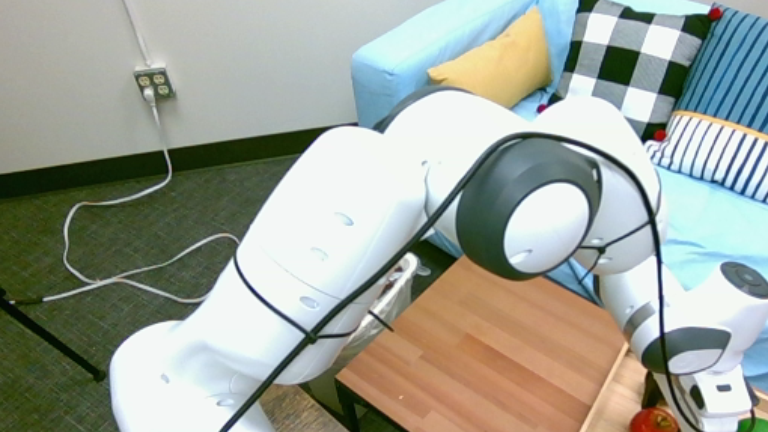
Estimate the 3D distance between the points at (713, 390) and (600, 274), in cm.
31.1
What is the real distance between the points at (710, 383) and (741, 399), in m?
0.042
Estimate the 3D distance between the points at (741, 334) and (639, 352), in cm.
12.5
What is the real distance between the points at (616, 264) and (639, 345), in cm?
21.2
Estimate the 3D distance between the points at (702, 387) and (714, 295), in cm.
14.0
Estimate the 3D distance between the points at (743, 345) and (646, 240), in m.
0.305
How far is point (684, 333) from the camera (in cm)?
68.6
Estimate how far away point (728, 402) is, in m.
0.756
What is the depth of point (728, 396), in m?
0.760
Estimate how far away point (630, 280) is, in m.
0.751
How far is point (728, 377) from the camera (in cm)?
77.3
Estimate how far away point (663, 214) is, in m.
0.533
